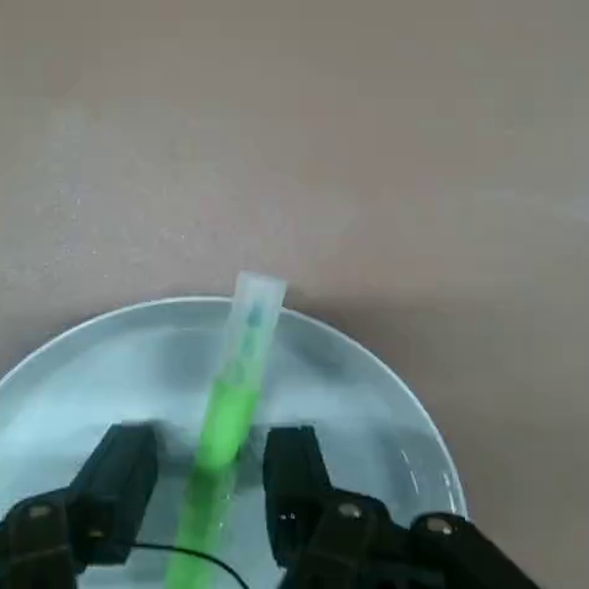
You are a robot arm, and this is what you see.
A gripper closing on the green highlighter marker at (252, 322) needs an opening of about 1.4 centimeters.
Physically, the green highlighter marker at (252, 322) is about 6.8 centimeters in length.
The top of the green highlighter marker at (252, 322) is 2.6 centimeters above the tabletop.
